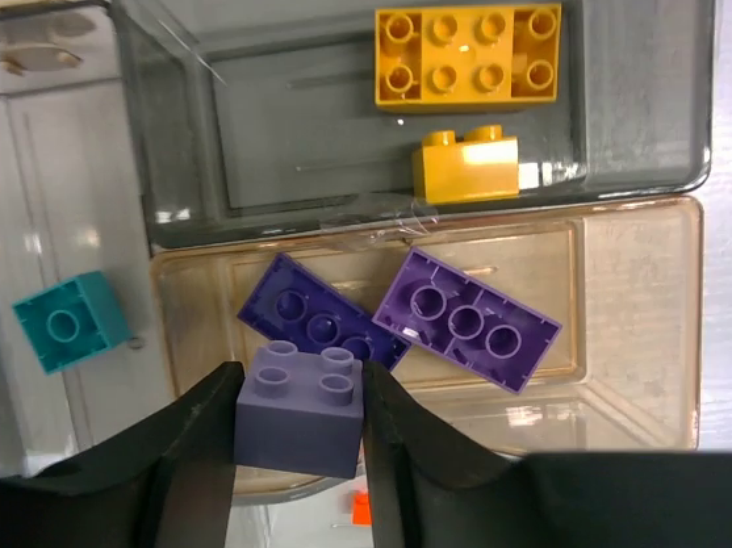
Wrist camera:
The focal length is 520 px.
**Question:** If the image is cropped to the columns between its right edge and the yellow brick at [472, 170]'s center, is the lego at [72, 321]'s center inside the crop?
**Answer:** no

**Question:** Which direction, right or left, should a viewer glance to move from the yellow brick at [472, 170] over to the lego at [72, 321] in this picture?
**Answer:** left

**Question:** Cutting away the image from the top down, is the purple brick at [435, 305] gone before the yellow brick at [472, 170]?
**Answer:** no

